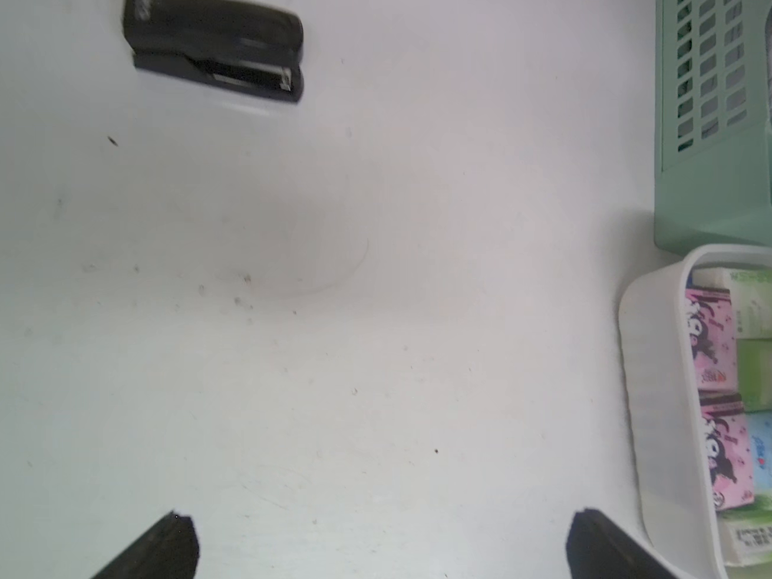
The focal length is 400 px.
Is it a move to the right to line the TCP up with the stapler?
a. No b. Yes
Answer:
a
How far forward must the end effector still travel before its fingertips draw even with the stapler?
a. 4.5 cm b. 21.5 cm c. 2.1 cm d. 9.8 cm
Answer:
b
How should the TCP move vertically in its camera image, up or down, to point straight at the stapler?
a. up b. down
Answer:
a
